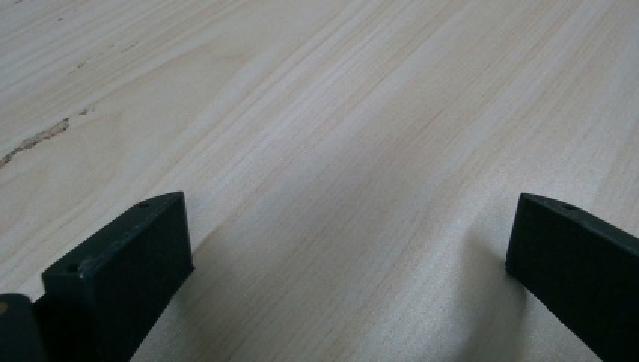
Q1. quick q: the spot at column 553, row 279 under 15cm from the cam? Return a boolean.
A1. True

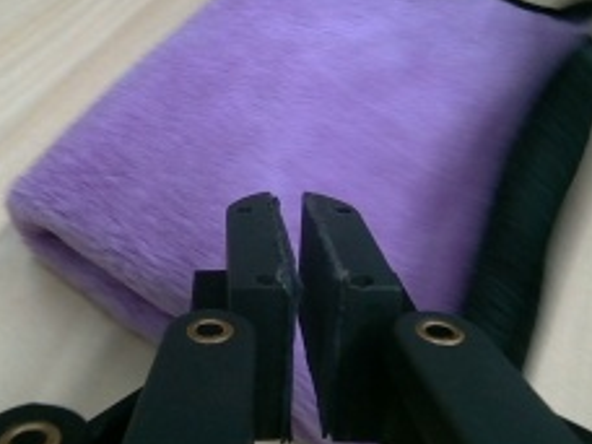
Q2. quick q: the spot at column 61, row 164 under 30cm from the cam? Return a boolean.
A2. True

